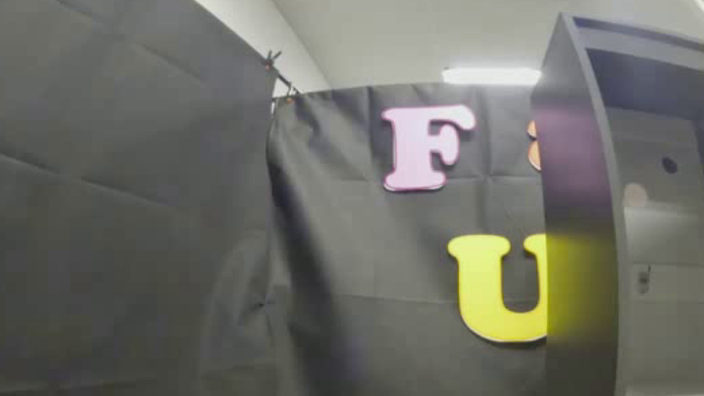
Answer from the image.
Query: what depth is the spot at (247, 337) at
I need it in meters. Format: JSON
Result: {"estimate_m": 0.892}
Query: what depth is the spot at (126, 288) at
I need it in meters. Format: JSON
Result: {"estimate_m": 0.640}
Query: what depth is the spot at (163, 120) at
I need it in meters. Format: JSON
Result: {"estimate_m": 0.818}
